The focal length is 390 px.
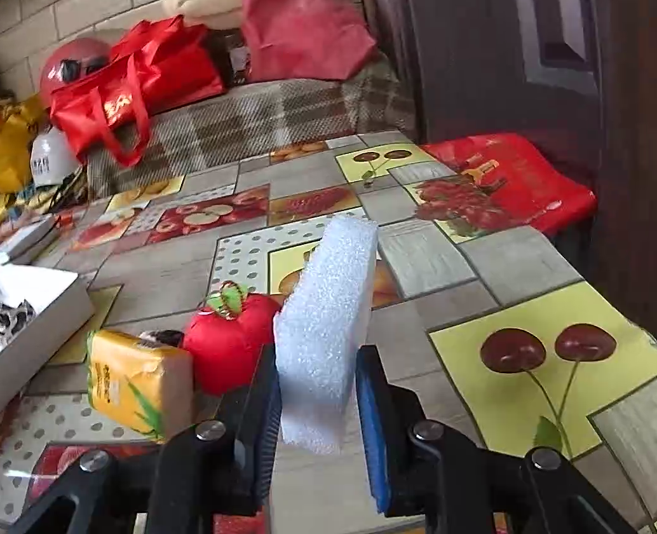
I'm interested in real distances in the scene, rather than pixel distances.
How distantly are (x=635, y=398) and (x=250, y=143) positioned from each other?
2.560ft

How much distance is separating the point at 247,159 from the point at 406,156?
29.7 centimetres

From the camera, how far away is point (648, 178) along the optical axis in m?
0.376

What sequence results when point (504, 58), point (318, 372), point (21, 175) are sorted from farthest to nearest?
1. point (21, 175)
2. point (504, 58)
3. point (318, 372)

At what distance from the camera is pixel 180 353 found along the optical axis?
199 millimetres

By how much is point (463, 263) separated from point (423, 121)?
580 millimetres

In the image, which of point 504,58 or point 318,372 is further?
point 504,58

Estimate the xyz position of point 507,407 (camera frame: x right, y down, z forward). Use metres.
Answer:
(0.093, 0.073, 0.180)

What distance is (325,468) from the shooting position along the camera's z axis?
0.173 metres

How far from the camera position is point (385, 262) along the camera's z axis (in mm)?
322

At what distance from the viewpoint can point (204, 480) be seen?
6.4 cm

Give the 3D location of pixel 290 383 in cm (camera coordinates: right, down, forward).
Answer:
(-1.1, 3.4, 11.1)

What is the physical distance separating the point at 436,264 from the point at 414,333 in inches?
3.08

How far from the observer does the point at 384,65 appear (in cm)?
70.4

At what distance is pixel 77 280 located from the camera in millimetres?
313

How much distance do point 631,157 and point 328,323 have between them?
53.6 centimetres

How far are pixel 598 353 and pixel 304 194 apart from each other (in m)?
0.382

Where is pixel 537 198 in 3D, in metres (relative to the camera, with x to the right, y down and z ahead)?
(0.344, -0.109, 0.572)

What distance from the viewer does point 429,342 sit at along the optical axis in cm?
23.6

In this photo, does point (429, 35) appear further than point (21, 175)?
No

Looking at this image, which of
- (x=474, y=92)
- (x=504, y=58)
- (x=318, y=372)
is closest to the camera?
(x=318, y=372)

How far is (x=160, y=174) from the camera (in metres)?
0.799

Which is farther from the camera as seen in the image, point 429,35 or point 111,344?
point 429,35
